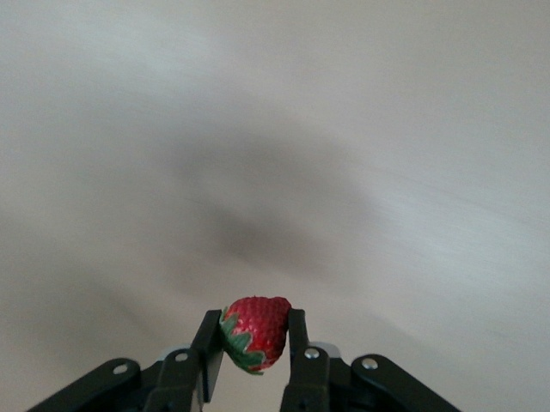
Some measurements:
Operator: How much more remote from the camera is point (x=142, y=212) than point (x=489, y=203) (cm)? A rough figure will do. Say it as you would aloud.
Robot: Four centimetres
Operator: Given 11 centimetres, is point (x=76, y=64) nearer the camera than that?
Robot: No
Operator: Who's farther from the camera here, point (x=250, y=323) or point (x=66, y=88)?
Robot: Point (x=66, y=88)
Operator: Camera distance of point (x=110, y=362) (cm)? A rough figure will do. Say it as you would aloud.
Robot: Eleven centimetres
